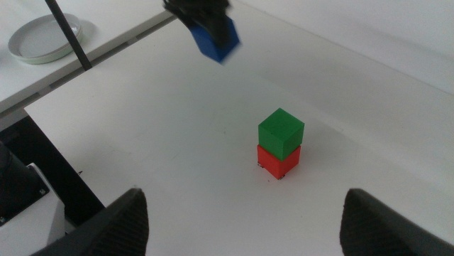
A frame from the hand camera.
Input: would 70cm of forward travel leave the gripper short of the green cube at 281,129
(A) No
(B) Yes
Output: (A)
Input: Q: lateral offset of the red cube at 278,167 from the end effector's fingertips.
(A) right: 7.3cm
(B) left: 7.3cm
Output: (A)
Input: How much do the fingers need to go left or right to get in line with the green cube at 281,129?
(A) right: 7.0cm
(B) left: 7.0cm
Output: (A)
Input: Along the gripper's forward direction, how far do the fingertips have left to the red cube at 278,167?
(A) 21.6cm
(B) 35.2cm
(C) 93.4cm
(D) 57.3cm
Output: (B)
